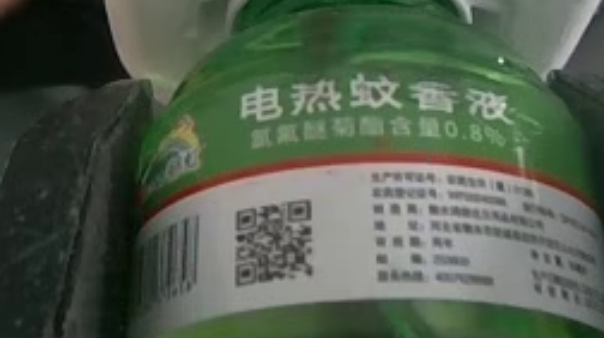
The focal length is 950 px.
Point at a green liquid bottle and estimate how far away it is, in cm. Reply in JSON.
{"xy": [367, 238], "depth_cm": 6.6}
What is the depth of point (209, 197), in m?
0.072
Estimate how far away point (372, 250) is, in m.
0.066
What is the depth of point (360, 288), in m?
0.065
